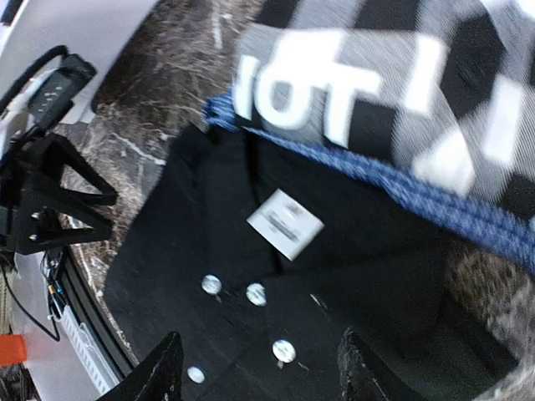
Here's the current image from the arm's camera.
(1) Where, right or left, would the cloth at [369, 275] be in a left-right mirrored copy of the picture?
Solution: left
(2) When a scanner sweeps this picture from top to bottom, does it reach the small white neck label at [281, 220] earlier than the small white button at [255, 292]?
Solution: yes
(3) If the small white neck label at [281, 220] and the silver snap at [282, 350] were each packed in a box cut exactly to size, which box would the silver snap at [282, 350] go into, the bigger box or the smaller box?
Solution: the smaller box
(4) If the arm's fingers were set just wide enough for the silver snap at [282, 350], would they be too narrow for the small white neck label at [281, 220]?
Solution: yes
